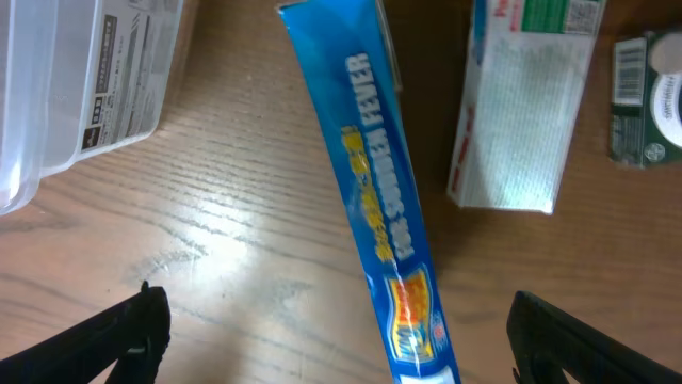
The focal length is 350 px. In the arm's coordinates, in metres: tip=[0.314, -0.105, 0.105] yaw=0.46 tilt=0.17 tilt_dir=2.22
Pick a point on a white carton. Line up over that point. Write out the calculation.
White carton: pixel (534, 35)
Where the gripper would land: (345, 196)
Gap right in the image ≈ 0.083 m
Gap up in the image ≈ 0.084 m
Image right, in the arm's axes = (cos(yaw), sin(yaw)) = (cos(0.46), sin(0.46)) = (0.896, 0.444)
Image up, in the arm's axes = (-sin(yaw), cos(yaw)) = (-0.444, 0.896)
Move = gap right · image right + gap up · image up = 0.083 · (0.896, 0.444) + 0.084 · (-0.444, 0.896) = (0.037, 0.112) m
Goal = tip + move = (0.314, -0.105) + (0.037, 0.112) = (0.351, 0.007) m
Distance to move = √(0.037² + 0.112²) = 0.118 m
Lined up already (within 0.02 m)? 0.118 ≥ 0.02, so no
